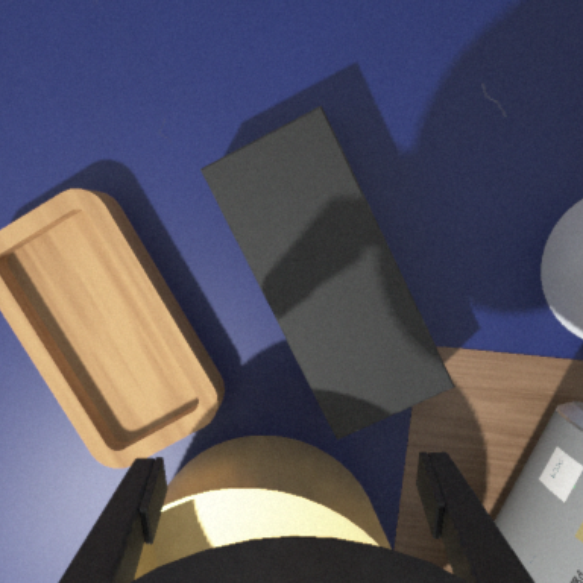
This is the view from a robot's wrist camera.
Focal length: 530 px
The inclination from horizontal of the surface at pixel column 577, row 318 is 89 degrees.
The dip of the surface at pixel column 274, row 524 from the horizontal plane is 0 degrees.
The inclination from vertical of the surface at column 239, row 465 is 7 degrees.
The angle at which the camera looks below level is 82 degrees.
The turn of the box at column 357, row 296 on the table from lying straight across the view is 64 degrees.
